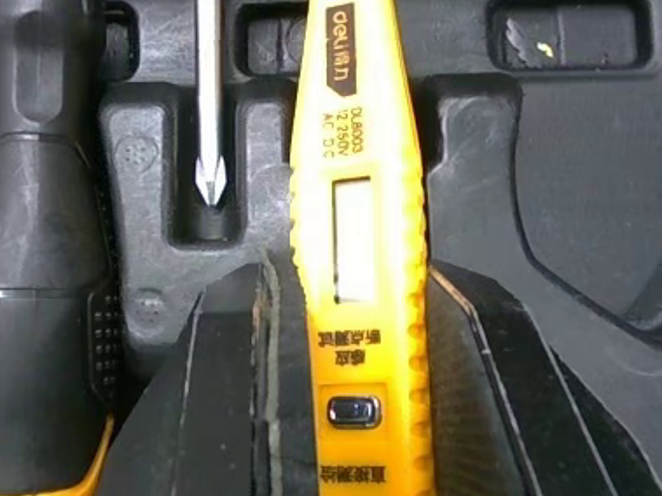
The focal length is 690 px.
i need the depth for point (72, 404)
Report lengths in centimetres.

around 9.7 cm

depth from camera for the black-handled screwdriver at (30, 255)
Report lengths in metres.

around 0.095 m

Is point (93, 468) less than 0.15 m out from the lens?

yes

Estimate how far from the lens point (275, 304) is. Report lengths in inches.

around 3.3 in

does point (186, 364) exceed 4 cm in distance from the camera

yes

